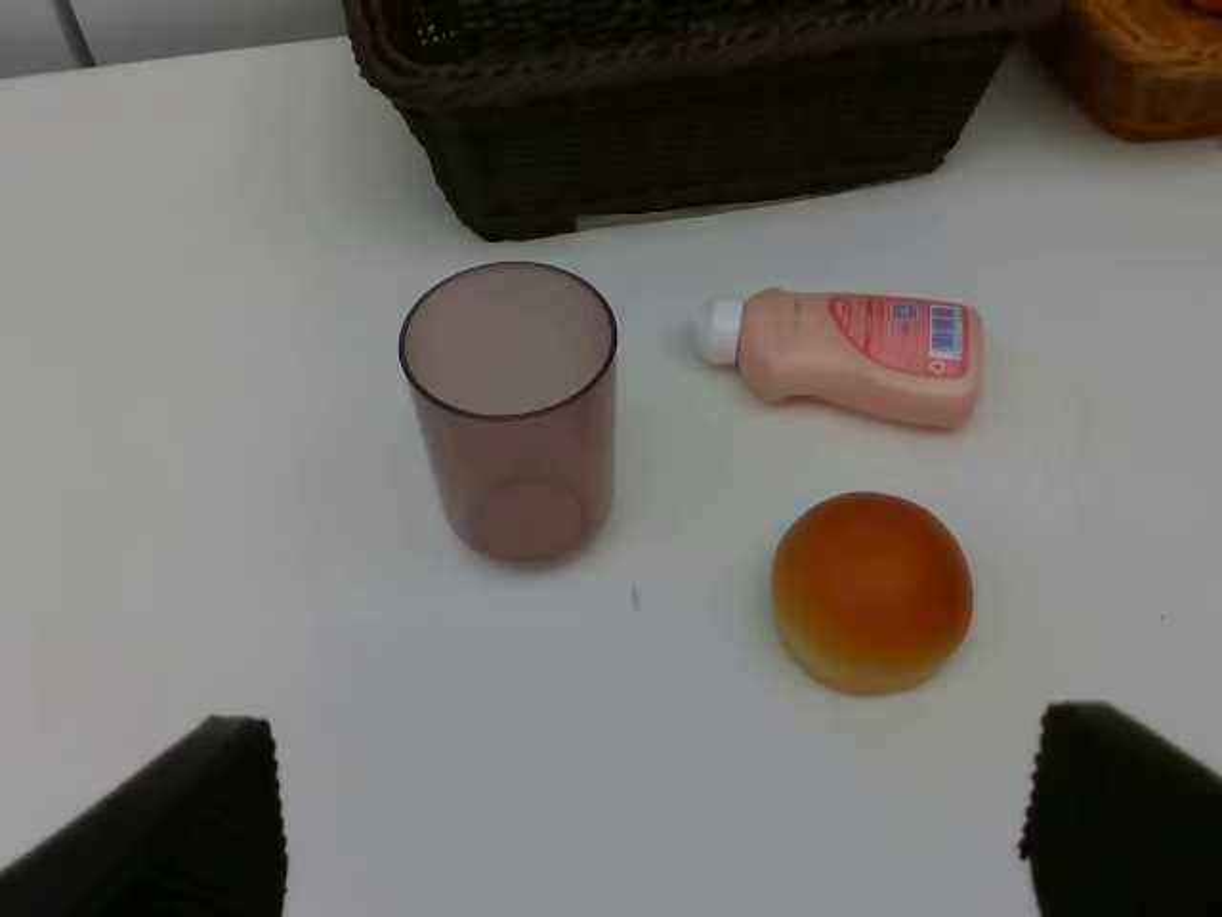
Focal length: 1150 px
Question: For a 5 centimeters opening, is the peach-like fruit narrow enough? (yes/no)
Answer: no

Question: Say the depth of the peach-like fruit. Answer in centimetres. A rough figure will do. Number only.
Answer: 38

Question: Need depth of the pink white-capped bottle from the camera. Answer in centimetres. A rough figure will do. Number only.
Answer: 45

